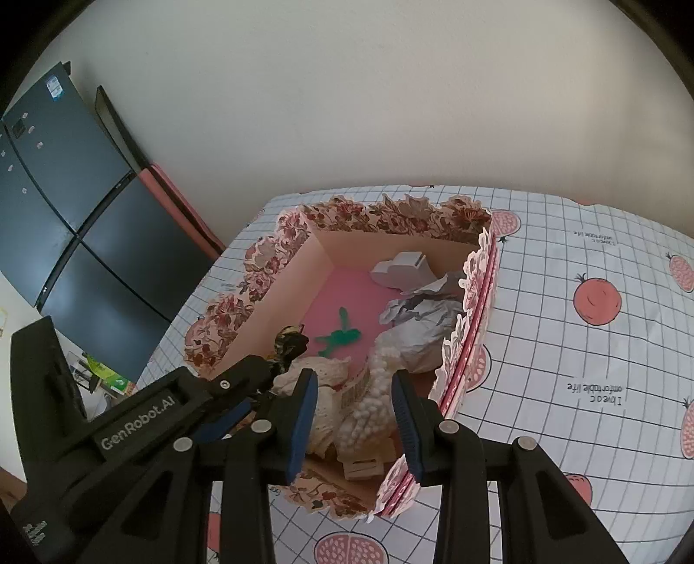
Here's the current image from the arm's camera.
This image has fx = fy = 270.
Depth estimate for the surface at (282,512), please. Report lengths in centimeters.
Approximately 21.9 cm.
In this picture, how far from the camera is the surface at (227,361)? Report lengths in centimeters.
Approximately 27.6 cm.
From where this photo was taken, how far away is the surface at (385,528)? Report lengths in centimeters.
Approximately 17.8 cm.
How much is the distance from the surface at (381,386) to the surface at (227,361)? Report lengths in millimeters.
Approximately 184 mm.
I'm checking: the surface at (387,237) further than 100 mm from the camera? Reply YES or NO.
YES.
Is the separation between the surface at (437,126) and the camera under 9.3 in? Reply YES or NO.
NO.
